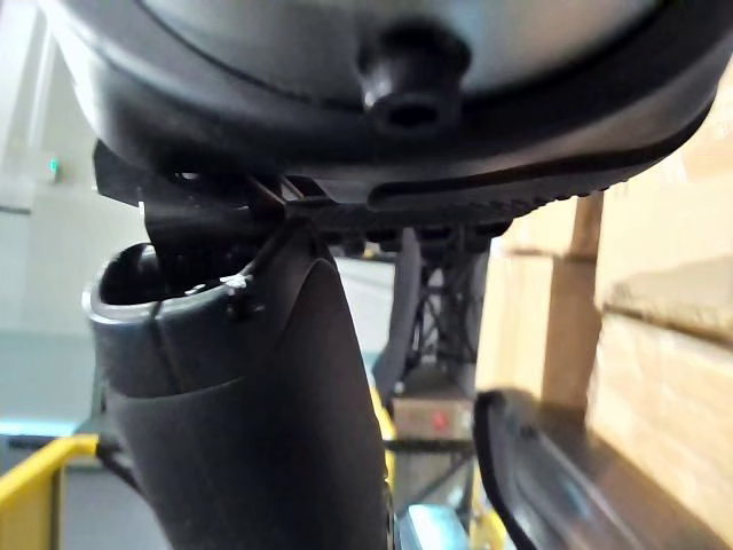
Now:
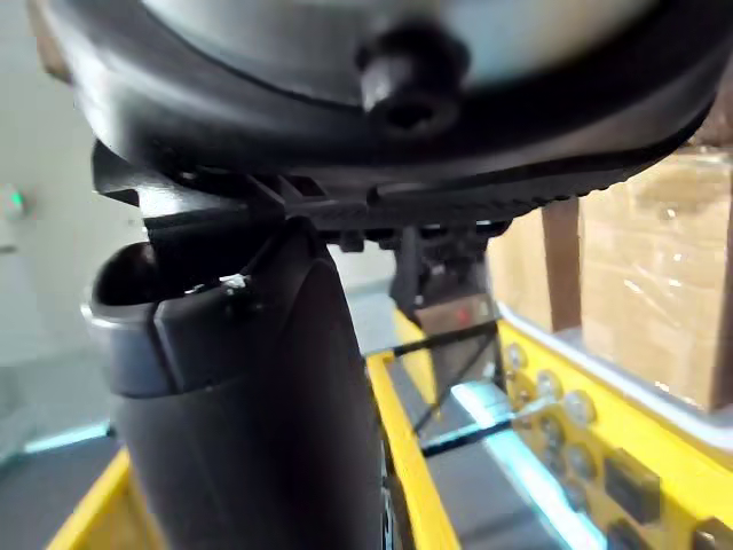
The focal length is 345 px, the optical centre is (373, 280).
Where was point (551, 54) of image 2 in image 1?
on the gripper
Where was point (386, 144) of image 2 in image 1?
on the gripper
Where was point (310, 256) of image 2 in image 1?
on the gripper
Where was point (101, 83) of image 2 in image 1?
moved
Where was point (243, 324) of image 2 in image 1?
on the gripper
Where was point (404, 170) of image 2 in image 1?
on the gripper
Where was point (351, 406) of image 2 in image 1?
on the gripper
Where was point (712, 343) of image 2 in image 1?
out of view
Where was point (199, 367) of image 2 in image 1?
on the gripper
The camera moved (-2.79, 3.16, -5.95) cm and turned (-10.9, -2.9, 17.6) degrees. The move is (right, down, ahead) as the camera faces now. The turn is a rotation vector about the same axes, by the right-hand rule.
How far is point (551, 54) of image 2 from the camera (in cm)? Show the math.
Same point in image 1: it moves with the camera, so can't triangulate
Depth ~ 4.9 cm
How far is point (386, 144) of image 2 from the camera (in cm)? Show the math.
Same point in image 1: it moves with the camera, so can't triangulate
Depth ~ 5.7 cm
